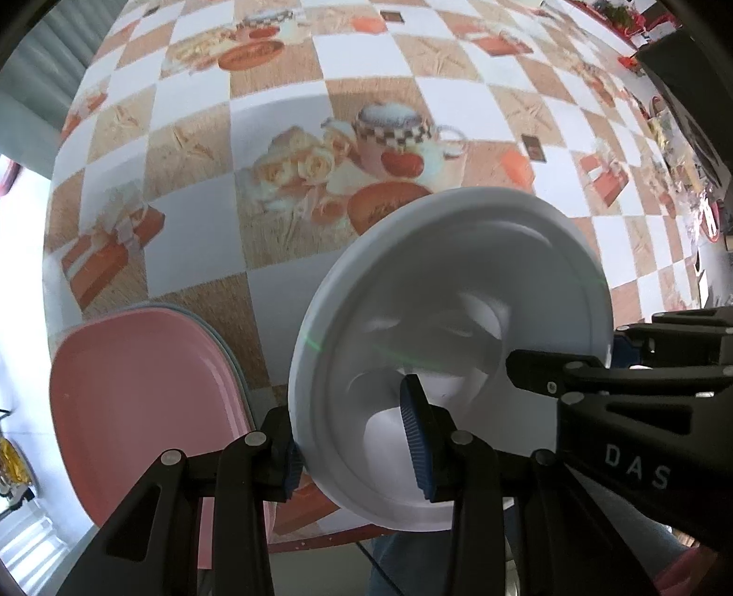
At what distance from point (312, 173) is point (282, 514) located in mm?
199

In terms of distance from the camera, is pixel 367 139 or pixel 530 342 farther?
pixel 367 139

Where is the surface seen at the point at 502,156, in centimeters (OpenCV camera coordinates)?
(9.2, -9.7, 16.5)

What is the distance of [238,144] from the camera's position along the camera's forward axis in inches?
5.62

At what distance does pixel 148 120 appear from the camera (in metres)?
0.134

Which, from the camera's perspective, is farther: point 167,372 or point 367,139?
point 367,139

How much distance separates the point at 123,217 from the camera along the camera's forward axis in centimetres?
13.0

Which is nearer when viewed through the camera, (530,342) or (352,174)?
(530,342)

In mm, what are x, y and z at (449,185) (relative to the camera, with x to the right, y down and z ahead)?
(49, -67, 158)

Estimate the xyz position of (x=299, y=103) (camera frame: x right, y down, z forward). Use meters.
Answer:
(-0.041, -0.122, 0.149)

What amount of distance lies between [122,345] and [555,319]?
0.230 meters

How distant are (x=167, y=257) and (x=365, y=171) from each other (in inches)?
4.77

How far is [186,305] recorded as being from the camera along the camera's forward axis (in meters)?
0.135

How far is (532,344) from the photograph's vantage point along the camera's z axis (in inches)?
4.72

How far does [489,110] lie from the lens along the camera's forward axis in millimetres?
167

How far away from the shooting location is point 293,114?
148 mm

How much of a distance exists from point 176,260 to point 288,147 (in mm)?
89

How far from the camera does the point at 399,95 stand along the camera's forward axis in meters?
0.158

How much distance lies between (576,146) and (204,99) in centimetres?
29.4

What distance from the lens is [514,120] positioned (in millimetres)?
170

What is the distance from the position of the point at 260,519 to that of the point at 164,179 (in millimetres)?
181
